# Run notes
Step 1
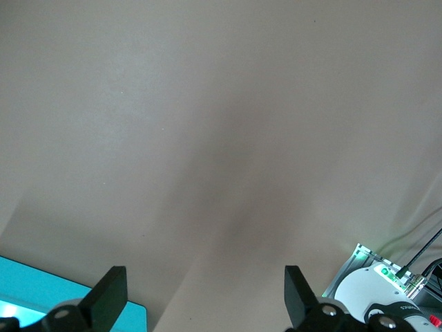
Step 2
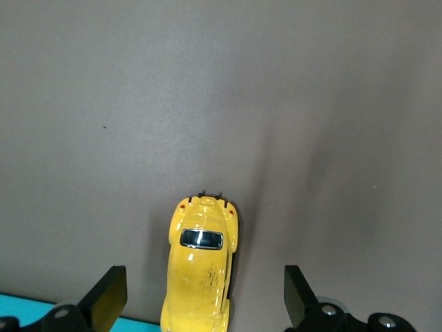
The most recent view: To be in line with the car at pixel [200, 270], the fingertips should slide 0.003 m left.
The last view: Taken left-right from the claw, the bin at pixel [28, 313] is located 0.130 m left.
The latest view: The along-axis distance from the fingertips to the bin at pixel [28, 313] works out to 0.024 m.
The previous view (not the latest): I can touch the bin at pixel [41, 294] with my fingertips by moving 0.295 m left, 0.172 m down and 0.267 m forward.
